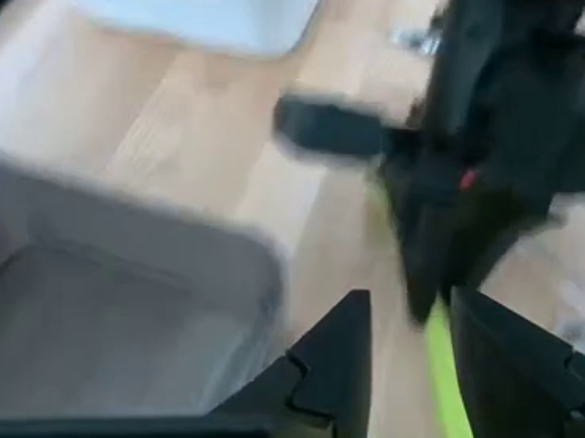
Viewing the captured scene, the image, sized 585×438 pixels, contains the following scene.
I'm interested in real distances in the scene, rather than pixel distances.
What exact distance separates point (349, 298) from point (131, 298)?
224 millimetres

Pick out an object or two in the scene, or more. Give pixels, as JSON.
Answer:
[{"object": "green handle", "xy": [445, 377]}]

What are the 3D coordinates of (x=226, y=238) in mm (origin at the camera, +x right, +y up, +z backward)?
(-29, -9, -236)

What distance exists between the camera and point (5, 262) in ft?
1.046

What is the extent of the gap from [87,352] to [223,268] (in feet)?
0.284

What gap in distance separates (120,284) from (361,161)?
0.588 feet

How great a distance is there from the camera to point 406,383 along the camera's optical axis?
10.10 inches

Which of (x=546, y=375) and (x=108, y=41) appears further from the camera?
(x=108, y=41)

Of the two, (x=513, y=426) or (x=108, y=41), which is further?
(x=108, y=41)

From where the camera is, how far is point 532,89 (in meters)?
0.173

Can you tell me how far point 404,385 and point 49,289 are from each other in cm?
20.5

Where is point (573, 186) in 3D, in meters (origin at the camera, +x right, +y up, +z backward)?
(0.105, 0.012, -0.179)

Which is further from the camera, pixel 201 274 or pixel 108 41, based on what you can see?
pixel 108 41

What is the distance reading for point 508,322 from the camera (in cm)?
8.2

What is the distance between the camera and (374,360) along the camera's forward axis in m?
0.265

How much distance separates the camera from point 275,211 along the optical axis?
1.034 feet

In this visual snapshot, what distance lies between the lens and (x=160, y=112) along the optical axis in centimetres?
36.3

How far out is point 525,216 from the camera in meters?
0.205
